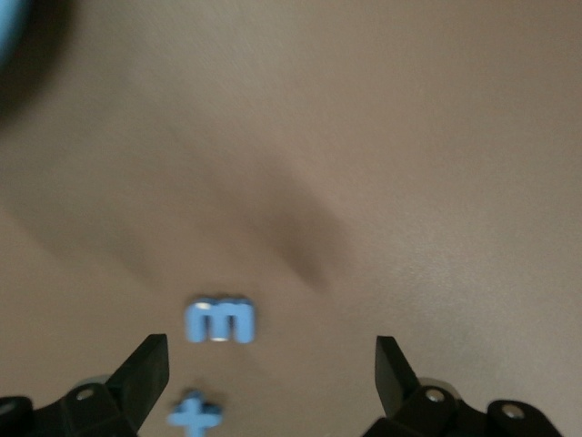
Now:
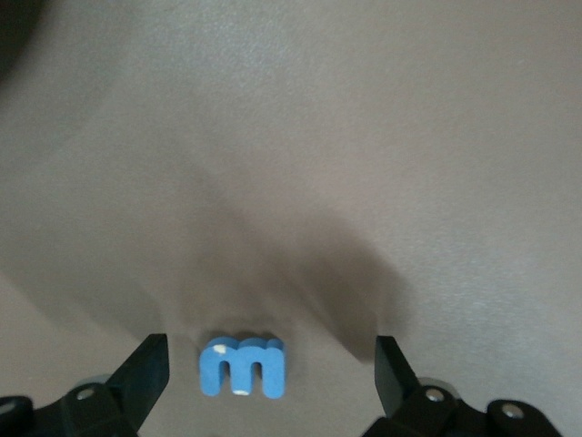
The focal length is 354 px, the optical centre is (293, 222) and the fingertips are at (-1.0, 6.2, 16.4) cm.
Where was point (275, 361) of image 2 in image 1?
[246, 313]
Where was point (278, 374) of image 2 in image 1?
[249, 324]
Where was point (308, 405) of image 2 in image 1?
[273, 348]
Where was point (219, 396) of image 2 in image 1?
[201, 343]
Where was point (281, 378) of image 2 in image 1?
[251, 327]
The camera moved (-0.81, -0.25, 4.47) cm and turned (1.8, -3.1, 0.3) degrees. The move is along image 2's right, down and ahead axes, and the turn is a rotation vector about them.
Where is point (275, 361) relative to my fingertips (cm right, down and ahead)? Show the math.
Same point in image 1: (246, 313)
Lens distortion: small
Without the rotation = (246, 313) rotated by (-1.8, 3.1, -0.3) degrees = (266, 325)
Disparity in y = 325 - 361 = -36 px
Pixels from centre = 325 - 222 = 103 px
Depth = (focal length * move down - pixels from centre * move ahead) / disparity = (354 * (-0.25) - 103 * 4.47) / (-36) = (-88.5 - 460.41) / (-36) = -548.91 / (-36) = 15.2 cm
Right of the camera = (x - centre x) * depth / focal length = (275 - 293) * 15.2 / 354 = -0.8 cm
Down from the camera = (y - centre y) * depth / focal length = (361 - 222) * 15.2 / 354 = 6.0 cm
Offset = (right, down, depth) - fingertips = (-0.8, 6.0, 15.2) - (-1.0, 6.2, 16.4) = (0.2, -0.2, -1.2) cm
Between the fingers? yes
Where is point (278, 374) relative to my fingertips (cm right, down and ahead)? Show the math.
Same point in image 1: (249, 324)
Lens distortion: small
Without the rotation = (249, 324) rotated by (-1.8, 3.1, -0.3) degrees = (269, 336)
Disparity in y = 336 - 374 = -38 px
Pixels from centre = 336 - 222 = 114 px
Depth = (focal length * move down - pixels from centre * move ahead) / disparity = (354 * (-0.25) - 114 * 4.47) / (-38) = (-88.5 - 509.58) / (-38) = -598.08 / (-38) = 15.7 cm
Right of the camera = (x - centre x) * depth / focal length = (278 - 293) * 15.7 / 354 = -0.7 cm
Down from the camera = (y - centre y) * depth / focal length = (374 - 222) * 15.7 / 354 = 6.7 cm
Offset = (right, down, depth) - fingertips = (-0.7, 6.7, 15.7) - (-1.0, 6.2, 16.4) = (0.3, 0.5, -0.7) cm
Between the fingers? yes
